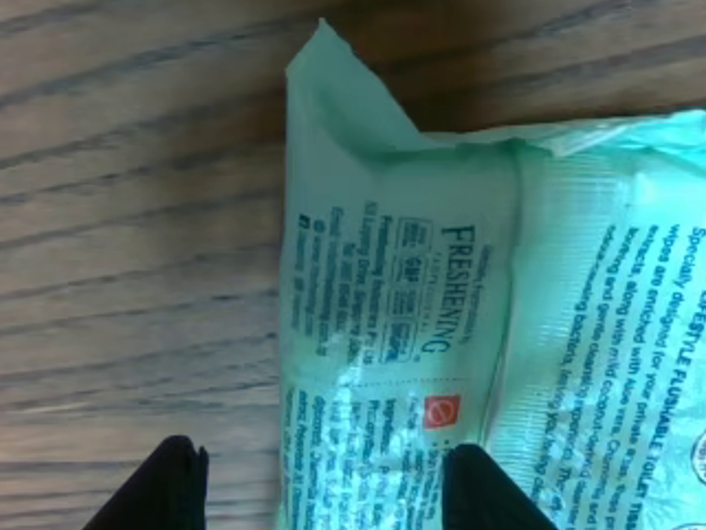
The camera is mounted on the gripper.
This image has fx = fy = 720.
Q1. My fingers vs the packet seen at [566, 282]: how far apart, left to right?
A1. 3 cm right, roughly.

